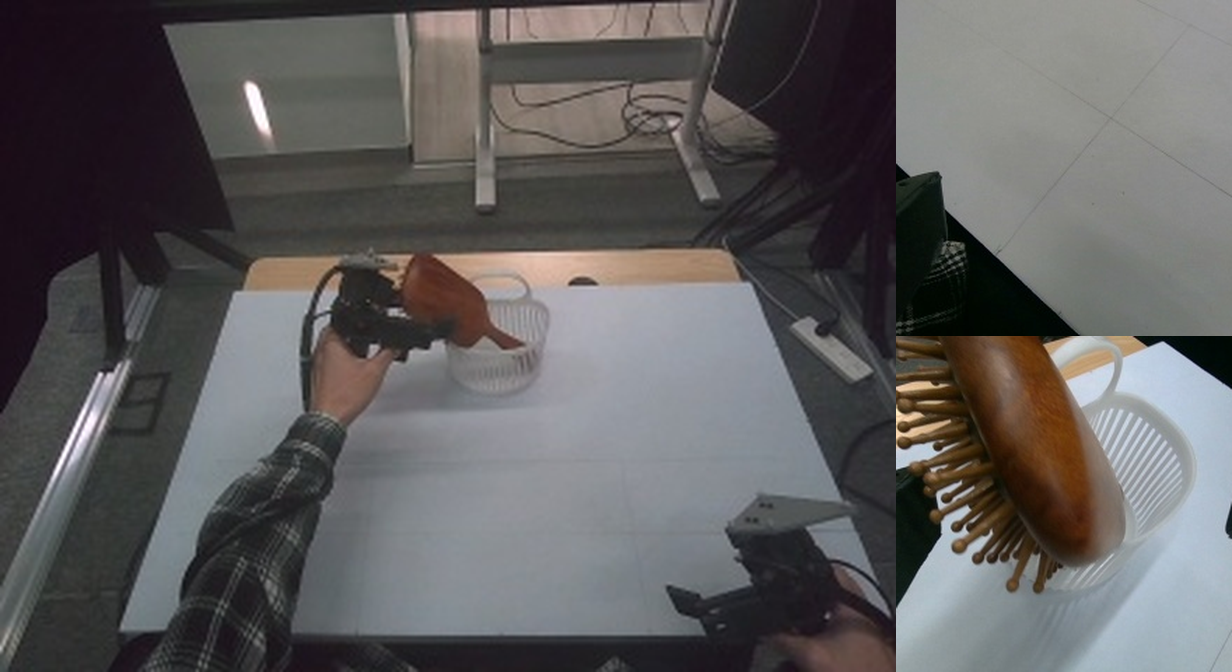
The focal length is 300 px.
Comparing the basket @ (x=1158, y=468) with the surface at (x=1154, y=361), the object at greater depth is the surface at (x=1154, y=361).
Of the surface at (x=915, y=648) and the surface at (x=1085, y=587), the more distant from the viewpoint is the surface at (x=1085, y=587).
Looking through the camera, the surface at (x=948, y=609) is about 20 cm away.
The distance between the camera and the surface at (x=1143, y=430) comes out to 23 cm.
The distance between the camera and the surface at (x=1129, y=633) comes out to 22 cm.
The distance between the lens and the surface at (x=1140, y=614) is 23 cm.
